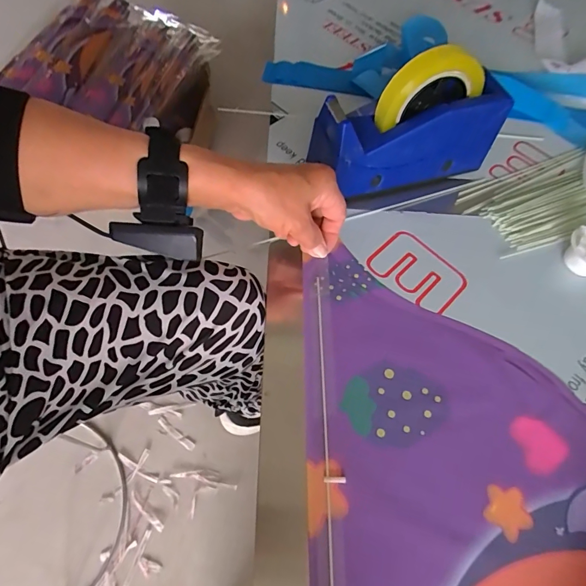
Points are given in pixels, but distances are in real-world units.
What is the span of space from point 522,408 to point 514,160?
0.324m

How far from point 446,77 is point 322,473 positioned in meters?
0.383

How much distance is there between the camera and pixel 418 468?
0.332m

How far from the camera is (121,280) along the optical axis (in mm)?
343

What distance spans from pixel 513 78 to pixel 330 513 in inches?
24.76

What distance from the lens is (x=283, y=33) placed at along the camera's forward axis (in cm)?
69.9

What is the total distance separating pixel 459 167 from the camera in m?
0.477

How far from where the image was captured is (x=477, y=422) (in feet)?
1.161

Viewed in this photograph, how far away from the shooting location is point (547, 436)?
0.350m

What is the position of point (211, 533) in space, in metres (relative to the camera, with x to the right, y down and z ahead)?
(-0.137, 0.408, 0.691)

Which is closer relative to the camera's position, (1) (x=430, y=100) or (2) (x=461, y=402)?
(2) (x=461, y=402)

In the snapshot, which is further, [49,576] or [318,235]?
[49,576]

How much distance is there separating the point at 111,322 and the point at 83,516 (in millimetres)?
546

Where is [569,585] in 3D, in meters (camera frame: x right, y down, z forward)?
(0.203, 0.214, 0.299)

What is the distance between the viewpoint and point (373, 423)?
0.348 m

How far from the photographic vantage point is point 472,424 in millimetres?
353

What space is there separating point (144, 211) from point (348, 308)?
0.669 ft

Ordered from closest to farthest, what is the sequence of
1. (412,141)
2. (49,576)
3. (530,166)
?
(412,141) < (530,166) < (49,576)

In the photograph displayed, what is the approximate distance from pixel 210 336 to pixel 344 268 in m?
0.156

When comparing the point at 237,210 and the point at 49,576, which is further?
the point at 49,576

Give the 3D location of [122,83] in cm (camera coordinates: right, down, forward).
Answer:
(-33.5, -41.2, 80.2)

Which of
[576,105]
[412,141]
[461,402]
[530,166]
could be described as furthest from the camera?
[576,105]

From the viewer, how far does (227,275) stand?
0.368 metres
